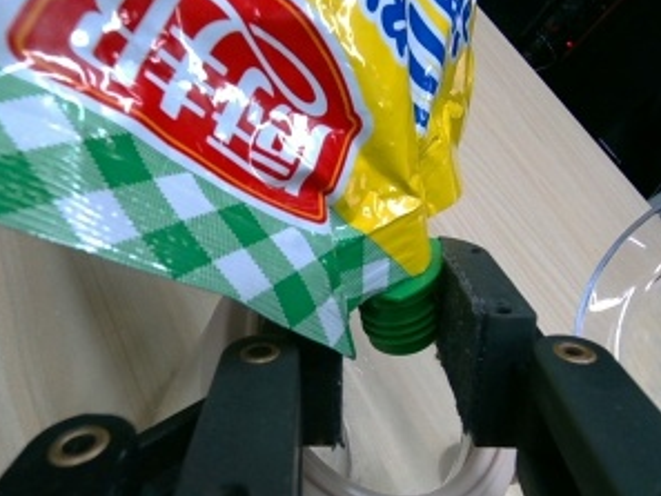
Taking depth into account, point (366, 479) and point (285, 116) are 159 mm apart.
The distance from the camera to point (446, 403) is 228 mm.
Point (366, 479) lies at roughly 191 mm from the camera.
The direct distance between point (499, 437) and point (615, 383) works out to 24 mm.
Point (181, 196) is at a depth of 57 mm.
